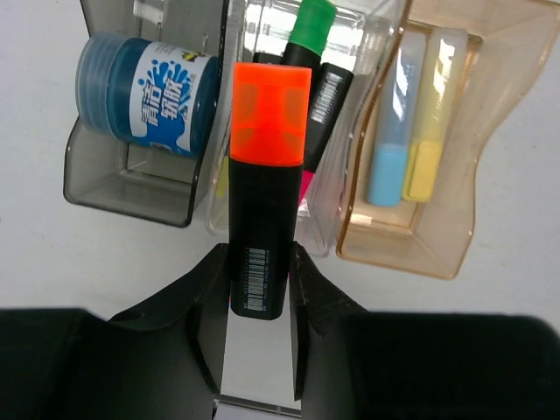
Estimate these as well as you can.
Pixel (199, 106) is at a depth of 19 centimetres.
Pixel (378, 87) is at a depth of 20 centimetres.
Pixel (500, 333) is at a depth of 3 centimetres.
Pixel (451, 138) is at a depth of 25 centimetres.
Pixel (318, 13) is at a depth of 22 centimetres.
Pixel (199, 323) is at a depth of 8 centimetres.
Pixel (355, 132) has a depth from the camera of 21 centimetres.
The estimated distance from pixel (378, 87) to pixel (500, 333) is 19 centimetres.
